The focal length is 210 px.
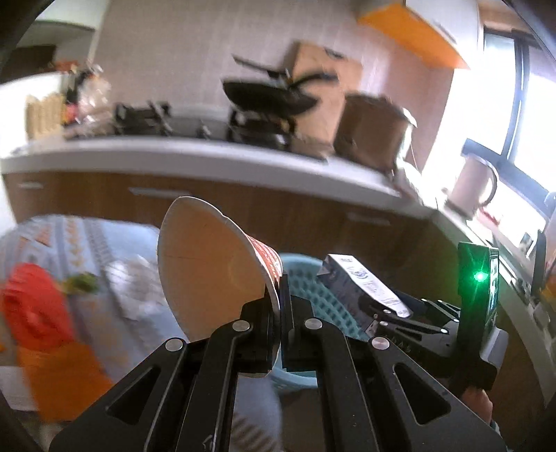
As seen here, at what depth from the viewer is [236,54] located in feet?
2.134

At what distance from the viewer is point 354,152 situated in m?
0.609

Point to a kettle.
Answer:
(476, 187)

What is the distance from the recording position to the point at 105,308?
177mm

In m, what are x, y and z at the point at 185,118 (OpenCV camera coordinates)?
(-0.322, -0.389, 0.618)

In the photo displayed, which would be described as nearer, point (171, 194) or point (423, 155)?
point (171, 194)

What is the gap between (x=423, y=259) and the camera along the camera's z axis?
0.570m

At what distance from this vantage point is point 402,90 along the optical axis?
0.801 m

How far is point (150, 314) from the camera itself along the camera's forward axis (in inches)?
7.92

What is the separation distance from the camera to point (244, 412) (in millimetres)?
147

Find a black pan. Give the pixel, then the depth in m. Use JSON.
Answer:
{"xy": [267, 94], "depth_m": 0.449}

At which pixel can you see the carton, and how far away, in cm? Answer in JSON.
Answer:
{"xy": [360, 288], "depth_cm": 22.7}

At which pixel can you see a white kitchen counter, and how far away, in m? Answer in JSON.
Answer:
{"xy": [208, 152], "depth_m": 0.356}

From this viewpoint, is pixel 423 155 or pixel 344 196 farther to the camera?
pixel 423 155

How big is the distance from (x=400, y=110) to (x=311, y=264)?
532mm

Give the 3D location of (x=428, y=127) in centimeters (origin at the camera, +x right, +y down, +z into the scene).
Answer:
(77.9, -53.4, 81.2)

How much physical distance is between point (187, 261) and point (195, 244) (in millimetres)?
16

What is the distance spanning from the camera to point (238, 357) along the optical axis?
65 mm

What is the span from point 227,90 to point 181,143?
0.828 ft

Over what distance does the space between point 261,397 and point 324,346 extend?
0.172m
